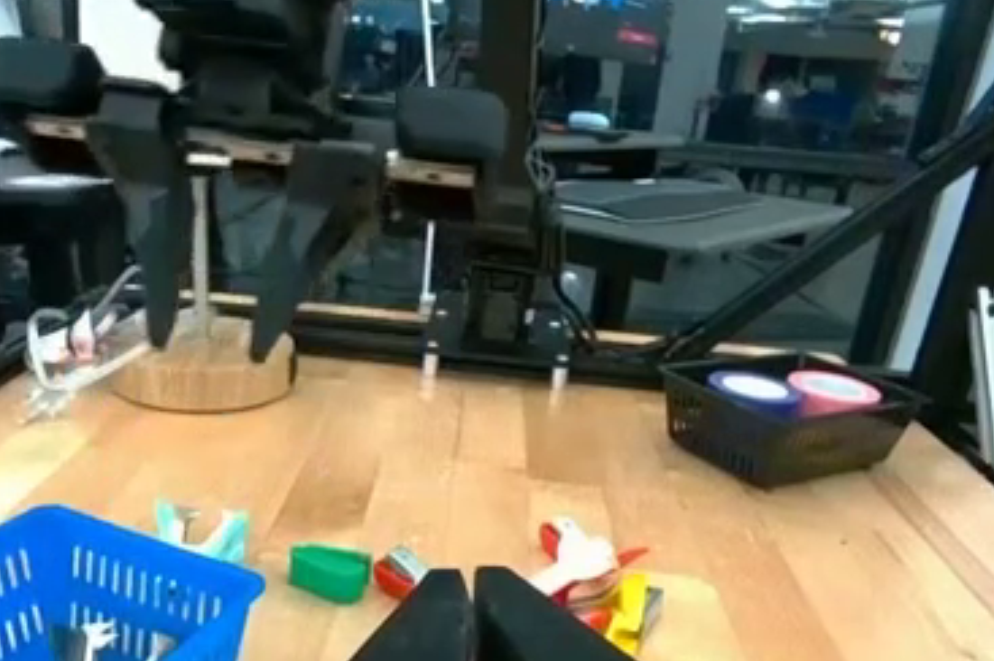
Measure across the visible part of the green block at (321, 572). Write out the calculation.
True size ≈ 3.8 cm
Opposite edges: (291, 567), (365, 580)
Apparent size = sqrt((365 - 291)^2 + (580 - 567)^2) = 75 px
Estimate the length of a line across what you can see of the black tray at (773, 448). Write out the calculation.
True size ≈ 17.1 cm
Opposite edges: (670, 430), (918, 406)
Apparent size = sqrt((918 - 670)^2 + (430 - 406)^2) = 249 px
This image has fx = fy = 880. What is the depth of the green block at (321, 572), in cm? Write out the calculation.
Depth = focal length * true size / apparent size = 880 * 3.8 / 75 = 44.6 cm
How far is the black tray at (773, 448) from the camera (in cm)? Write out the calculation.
Depth = focal length * true size / apparent size = 880 * 17.1 / 249 = 60.4 cm
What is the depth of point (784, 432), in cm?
56.2
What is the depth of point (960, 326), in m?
0.70
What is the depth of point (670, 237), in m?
1.18
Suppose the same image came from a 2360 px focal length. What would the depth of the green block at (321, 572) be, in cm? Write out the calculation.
Depth = focal length * true size / apparent size = 2360 * 3.8 / 75 = 119.6 cm
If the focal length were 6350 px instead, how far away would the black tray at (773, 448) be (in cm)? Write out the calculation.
Depth = focal length * true size / apparent size = 6350 * 17.1 / 249 = 436.1 cm
